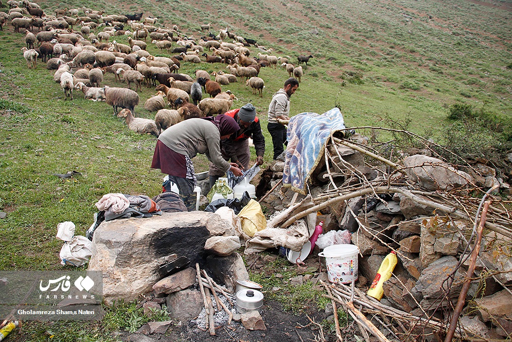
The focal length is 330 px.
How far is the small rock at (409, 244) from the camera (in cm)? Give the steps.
Edge pixels: (399, 243), (420, 243)
Physical span ~ 22.3 cm
Apparent span = 420 - 399 = 21 px
Depth = focal length * physical span / apparent span = 330 * 22.3 / 21 = 350.4 cm
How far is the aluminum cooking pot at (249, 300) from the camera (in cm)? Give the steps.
Edge pixels: (235, 301), (263, 301)
Physical span ~ 27.0 cm
Apparent span = 263 - 235 = 28 px
Depth = focal length * physical span / apparent span = 330 * 27.0 / 28 = 318.2 cm
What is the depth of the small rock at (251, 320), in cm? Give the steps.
Edge pixels: (241, 321), (263, 321)
Physical span ~ 21.0 cm
Apparent span = 263 - 241 = 22 px
Depth = focal length * physical span / apparent span = 330 * 21.0 / 22 = 315.0 cm
